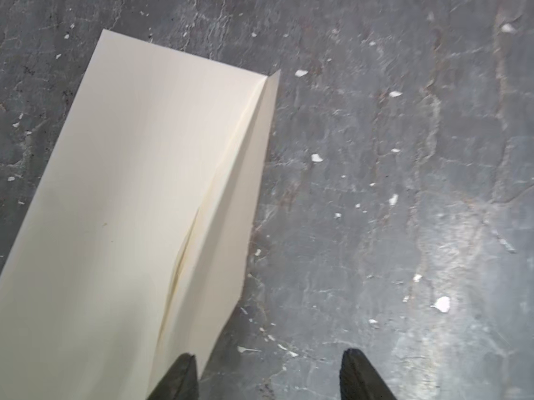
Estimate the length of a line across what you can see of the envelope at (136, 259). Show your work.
Actual size ~ 13.1 cm
Edges: (26, 213), (237, 301)
Apparent size = sqrt((237 - 26)**2 + (301 - 213)**2) = 229 px
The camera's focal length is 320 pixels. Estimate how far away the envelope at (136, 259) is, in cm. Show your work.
Distance from the camera = focal length * actual size / apparent size = 320 * 13.1 / 229 = 18.3 cm
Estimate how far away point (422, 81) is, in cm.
18.6
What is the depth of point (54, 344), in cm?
16.9
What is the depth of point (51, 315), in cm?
17.2
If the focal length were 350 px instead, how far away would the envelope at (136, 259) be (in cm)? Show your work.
Distance from the camera = focal length * actual size / apparent size = 350 * 13.1 / 229 = 20.0 cm
